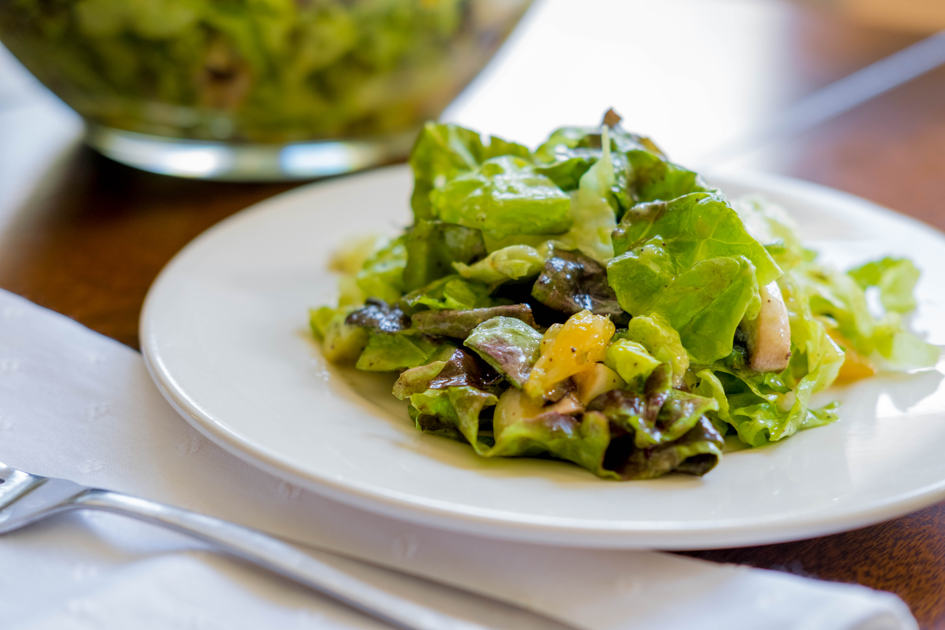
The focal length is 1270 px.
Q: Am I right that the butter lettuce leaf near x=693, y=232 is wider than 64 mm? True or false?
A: False.
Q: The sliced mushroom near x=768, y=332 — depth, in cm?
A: 30.8
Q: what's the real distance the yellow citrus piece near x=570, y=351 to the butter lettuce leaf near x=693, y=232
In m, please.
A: 0.048
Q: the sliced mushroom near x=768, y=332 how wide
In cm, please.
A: 1.2
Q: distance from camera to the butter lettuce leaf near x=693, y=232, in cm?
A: 31.6
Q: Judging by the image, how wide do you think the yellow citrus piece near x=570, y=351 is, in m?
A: 0.013
